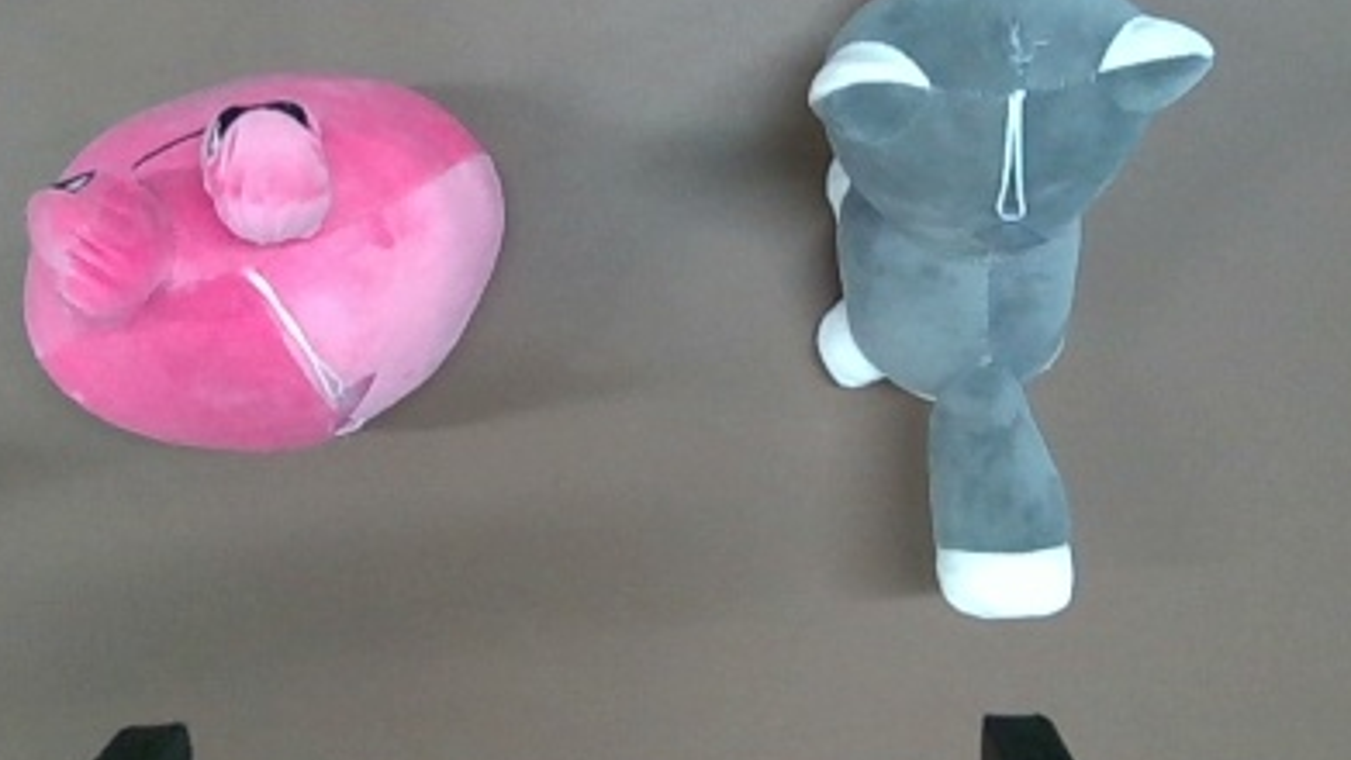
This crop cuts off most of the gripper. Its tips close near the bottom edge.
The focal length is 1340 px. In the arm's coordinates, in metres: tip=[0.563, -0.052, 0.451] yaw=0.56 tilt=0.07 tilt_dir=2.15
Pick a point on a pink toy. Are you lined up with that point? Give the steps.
Pink toy: at (267, 253)
Going straight down, the gripper lands at: (648, 346)
Error right in the image ≈ -0.129 m
Error up in the image ≈ 0.051 m
Image right, in the arm's axes = (cos(yaw), sin(yaw)) = (cos(0.56), sin(0.56)) = (0.847, 0.531)
Image up, in the arm's axes = (-sin(yaw), cos(yaw)) = (-0.531, 0.847)
Move = error right × image right + error up × image up = -0.129 × (0.847, 0.531) + 0.051 × (-0.531, 0.847) = (-0.136, -0.025) m
Target = tip + move = (0.563, -0.052) + (-0.136, -0.025) = (0.427, -0.077) m
Length of the move = √((-0.136)² + (-0.025)²) = 0.138 m
Lined up (within 0.02 m)? 0.138 ≥ 0.02, so no
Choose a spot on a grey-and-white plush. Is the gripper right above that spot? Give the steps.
Grey-and-white plush: at (989, 95)
Going straight down, the gripper lands at: (648, 346)
Error right in the image ≈ 0.120 m
Error up in the image ≈ 0.102 m
Image right, in the arm's axes = (cos(yaw), sin(yaw)) = (cos(0.56), sin(0.56)) = (0.847, 0.531)
Image up, in the arm's axes = (-sin(yaw), cos(yaw)) = (-0.531, 0.847)
Move = error right × image right + error up × image up = 0.120 × (0.847, 0.531) + 0.102 × (-0.531, 0.847) = (0.047, 0.150) m
Target = tip + move = (0.563, -0.052) + (0.047, 0.150) = (0.610, 0.098) m
Length of the move = √(0.047² + 0.150²) = 0.157 m
Lined up (within 0.02 m)? 0.157 ≥ 0.02, so no
